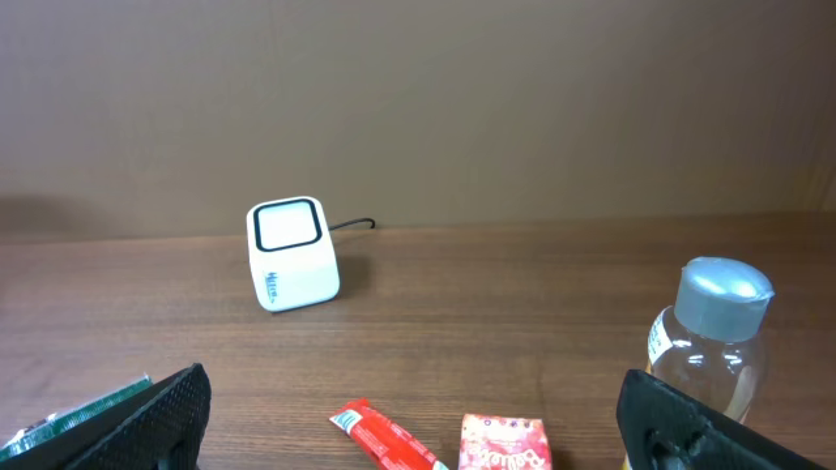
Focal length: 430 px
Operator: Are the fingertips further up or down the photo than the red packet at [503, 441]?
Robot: Up.
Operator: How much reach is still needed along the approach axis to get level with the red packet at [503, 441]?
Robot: Approximately 4.6 in.
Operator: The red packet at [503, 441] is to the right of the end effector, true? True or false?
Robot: true
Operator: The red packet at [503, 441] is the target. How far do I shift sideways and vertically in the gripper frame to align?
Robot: Right 2.2 in, then down 6.3 in.
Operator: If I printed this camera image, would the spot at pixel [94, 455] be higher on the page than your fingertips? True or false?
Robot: False.
